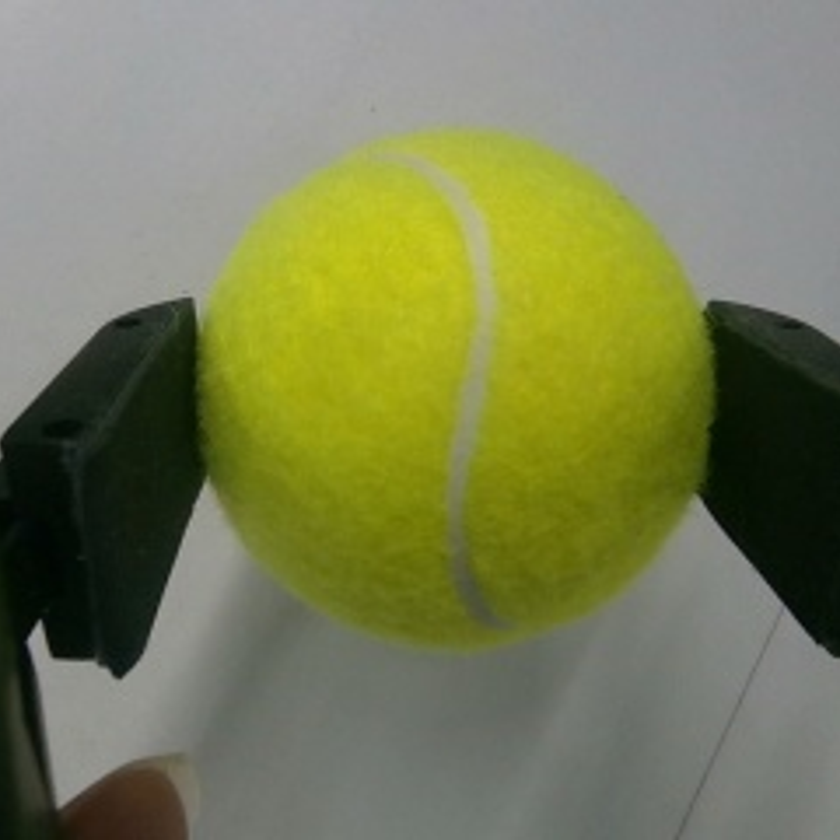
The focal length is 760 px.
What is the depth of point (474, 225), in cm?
8.0
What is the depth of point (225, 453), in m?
0.09
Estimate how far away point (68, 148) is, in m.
0.17
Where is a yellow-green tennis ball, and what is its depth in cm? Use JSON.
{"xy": [456, 365], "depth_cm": 7.8}
